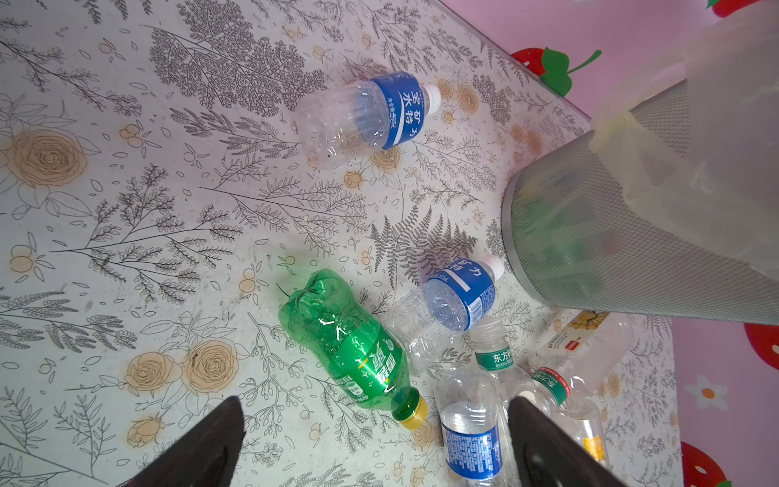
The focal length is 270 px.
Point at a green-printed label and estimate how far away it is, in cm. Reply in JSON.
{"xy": [366, 382], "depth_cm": 22.1}
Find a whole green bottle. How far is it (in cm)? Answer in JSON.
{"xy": [323, 317], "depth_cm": 21.3}
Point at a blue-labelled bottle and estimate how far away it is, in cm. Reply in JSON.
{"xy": [363, 117], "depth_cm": 24.5}
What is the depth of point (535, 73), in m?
0.505
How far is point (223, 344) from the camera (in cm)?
22.9
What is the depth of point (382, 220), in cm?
31.0
